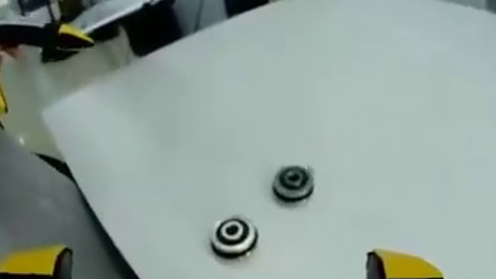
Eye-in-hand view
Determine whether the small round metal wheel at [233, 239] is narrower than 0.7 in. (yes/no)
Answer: No.
